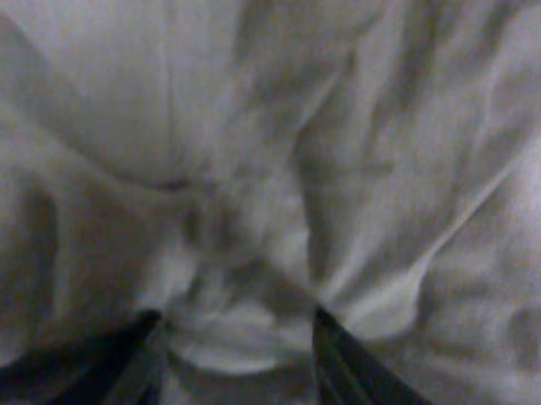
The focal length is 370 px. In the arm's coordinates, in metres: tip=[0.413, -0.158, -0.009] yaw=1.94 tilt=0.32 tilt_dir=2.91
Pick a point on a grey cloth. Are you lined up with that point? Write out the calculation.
Grey cloth: pixel (220, 162)
Going straight down, the gripper lands at: (231, 319)
Error right in the image ≈ -0.003 m
Error up in the image ≈ 0.044 m
Image right, in the arm's axes = (cos(yaw), sin(yaw)) = (cos(1.94), sin(1.94)) = (-0.361, 0.933)
Image up, in the arm's axes = (-sin(yaw), cos(yaw)) = (-0.933, -0.361)
Move = error right × image right + error up × image up = -0.003 × (-0.361, 0.933) + 0.044 × (-0.933, -0.361) = (-0.040, -0.019) m
Target = tip + move = (0.413, -0.158) + (-0.040, -0.019) = (0.373, -0.177) m
Length of the move = √((-0.040)² + (-0.019)²) = 0.044 m
Lined up (within 0.02 m)? 0.044 ≥ 0.02, so no
